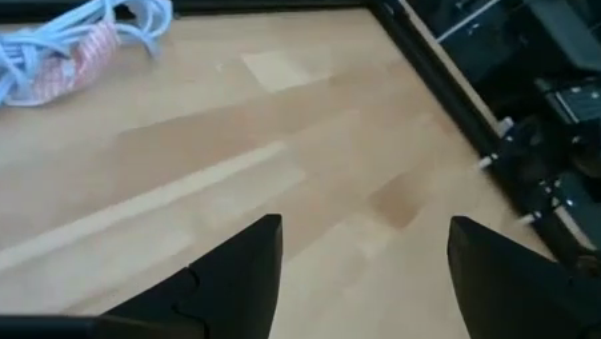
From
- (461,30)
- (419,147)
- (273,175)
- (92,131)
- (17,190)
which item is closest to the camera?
(17,190)

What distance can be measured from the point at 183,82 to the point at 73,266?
0.179m

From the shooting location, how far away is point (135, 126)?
12.57 inches

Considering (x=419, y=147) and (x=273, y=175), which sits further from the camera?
(x=419, y=147)

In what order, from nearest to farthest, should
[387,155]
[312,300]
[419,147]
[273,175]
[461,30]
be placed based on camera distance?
[312,300] < [273,175] < [387,155] < [419,147] < [461,30]

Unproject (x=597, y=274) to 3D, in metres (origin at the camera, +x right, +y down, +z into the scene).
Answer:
(0.459, 0.162, 0.641)

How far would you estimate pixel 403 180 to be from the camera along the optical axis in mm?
500

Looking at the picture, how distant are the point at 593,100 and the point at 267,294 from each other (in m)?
1.132

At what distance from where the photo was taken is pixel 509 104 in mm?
994

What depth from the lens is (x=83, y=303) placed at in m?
0.243

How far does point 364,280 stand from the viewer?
0.379 m

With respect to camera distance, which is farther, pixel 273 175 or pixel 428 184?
pixel 428 184

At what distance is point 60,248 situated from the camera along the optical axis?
0.250 m

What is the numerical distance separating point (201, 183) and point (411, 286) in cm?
22.4

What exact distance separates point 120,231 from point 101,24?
5.29 inches

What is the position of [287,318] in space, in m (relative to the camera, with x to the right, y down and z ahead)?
(-0.009, 0.107, 0.314)

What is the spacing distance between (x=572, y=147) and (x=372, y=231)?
37.2 centimetres

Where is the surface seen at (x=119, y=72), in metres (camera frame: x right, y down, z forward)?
(-0.138, -0.074, 0.335)

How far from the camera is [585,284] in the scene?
0.222 feet

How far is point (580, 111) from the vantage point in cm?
90.1

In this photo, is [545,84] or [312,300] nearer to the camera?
[312,300]

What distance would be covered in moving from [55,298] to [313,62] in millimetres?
369

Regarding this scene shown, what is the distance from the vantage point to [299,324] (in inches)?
12.52
